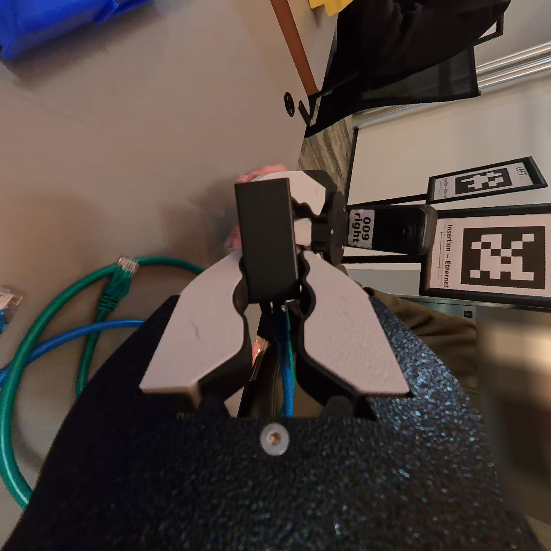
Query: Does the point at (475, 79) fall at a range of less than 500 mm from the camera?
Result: No
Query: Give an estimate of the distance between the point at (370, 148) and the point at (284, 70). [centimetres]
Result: 343.8 cm
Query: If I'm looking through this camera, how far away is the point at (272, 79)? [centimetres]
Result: 35.0 cm
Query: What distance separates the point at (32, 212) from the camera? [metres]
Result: 0.142 m
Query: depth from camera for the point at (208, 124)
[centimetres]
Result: 25.2 cm
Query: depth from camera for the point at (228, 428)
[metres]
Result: 0.051 m
